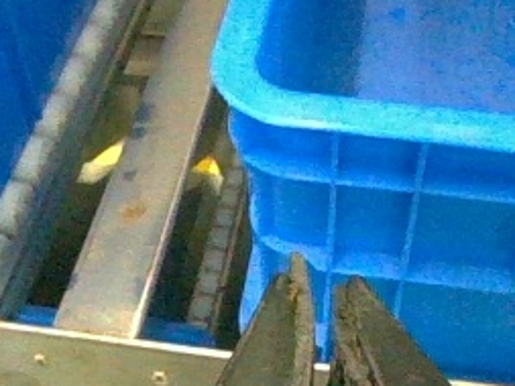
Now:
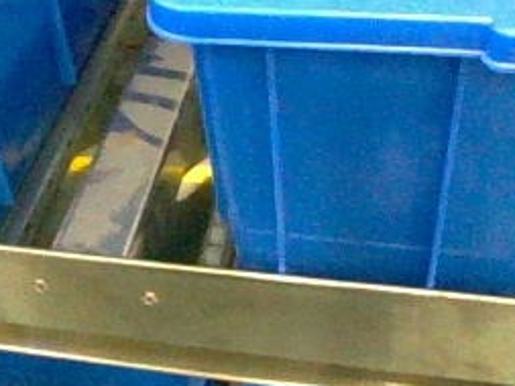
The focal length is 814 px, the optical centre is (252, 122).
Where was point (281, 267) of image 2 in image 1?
hidden
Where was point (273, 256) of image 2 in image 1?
hidden
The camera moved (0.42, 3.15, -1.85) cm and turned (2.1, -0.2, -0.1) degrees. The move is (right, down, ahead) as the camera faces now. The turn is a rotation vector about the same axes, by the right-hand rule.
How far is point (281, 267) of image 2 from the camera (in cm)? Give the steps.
In image 1: hidden, so can't triangulate
Depth ≈ 38.1 cm
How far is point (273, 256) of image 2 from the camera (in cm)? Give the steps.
In image 1: hidden, so can't triangulate
Depth ≈ 37.8 cm
